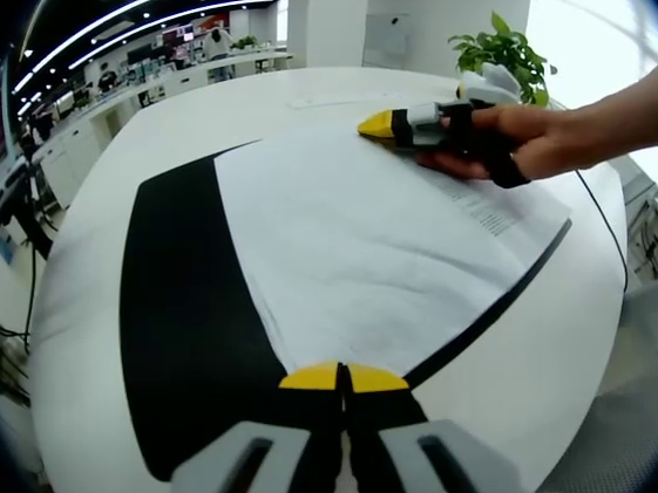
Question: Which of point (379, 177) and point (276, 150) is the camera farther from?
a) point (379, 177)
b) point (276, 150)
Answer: b

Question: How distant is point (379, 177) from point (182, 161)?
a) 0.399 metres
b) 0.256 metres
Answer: b

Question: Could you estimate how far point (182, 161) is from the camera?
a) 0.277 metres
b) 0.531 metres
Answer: a

